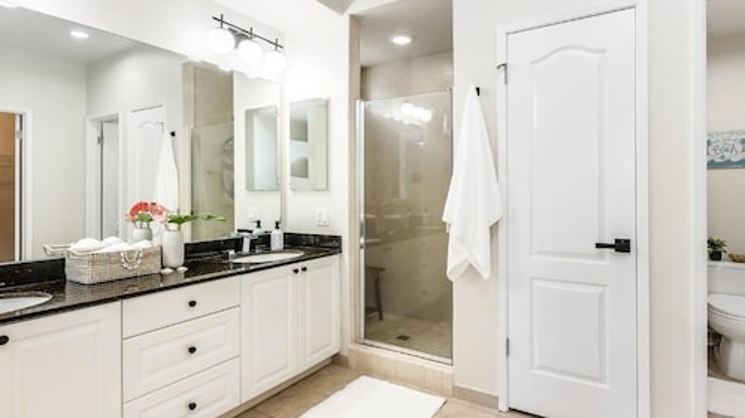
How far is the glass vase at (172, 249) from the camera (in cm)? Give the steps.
Edges: (170, 224), (174, 269)
Actual size ≈ 24.7 cm
Size in the image = √((174 - 170)² + (269 - 224)²) = 45 px
Focal length ≈ 390 px
Distance from the camera = focal length · actual size / size in the image = 390 · 24.7 / 45 = 214.1 cm
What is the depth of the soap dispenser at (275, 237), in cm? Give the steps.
Edges: (276, 220), (276, 251)
Actual size ≈ 22.8 cm
Size in the image = 251 - 220 = 31 px
Distance from the camera = focal length · actual size / size in the image = 390 · 22.8 / 31 = 286.8 cm
